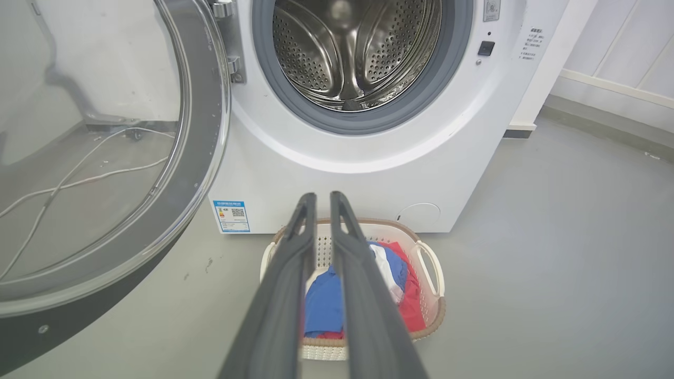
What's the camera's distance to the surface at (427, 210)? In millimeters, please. About 636 mm from the camera.
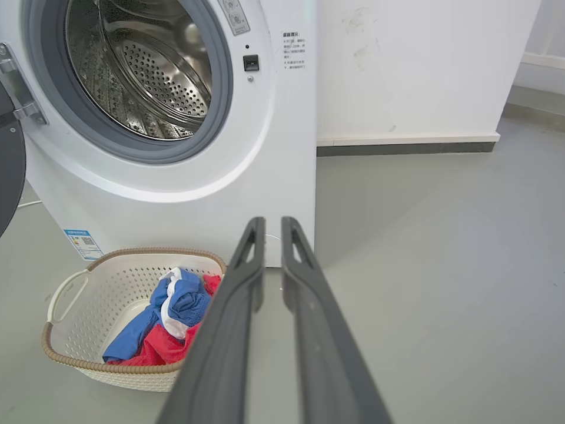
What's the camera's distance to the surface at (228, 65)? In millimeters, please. About 436 mm from the camera.
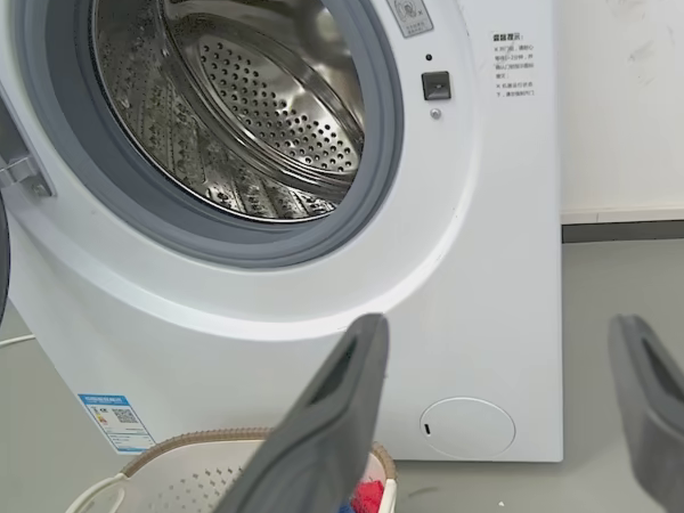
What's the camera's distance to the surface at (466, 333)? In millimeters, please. About 568 mm from the camera.
